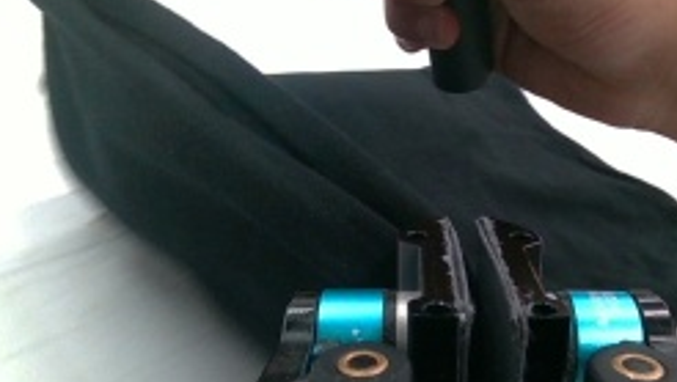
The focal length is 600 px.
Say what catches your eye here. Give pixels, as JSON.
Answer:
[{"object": "cloth", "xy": [238, 188]}]

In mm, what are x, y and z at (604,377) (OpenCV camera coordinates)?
(30, 21, 64)

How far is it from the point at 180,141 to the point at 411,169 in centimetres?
18.0

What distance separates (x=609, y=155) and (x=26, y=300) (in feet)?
1.19

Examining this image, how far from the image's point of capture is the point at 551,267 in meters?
0.27

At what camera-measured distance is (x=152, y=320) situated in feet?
0.69

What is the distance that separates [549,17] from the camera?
17.3cm

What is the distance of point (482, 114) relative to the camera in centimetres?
36.6

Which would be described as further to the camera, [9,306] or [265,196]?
[9,306]

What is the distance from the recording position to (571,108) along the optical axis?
0.670 ft

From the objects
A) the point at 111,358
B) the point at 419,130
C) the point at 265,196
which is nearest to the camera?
the point at 265,196

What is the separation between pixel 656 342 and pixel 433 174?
0.24m

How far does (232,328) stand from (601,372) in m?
0.17

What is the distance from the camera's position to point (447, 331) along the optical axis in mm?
76

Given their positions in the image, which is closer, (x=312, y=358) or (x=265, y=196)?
(x=312, y=358)

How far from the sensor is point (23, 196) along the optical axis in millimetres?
239

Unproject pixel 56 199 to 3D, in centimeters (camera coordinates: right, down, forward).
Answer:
(-10.7, 0.4, 24.2)

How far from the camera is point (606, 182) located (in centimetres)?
33.0
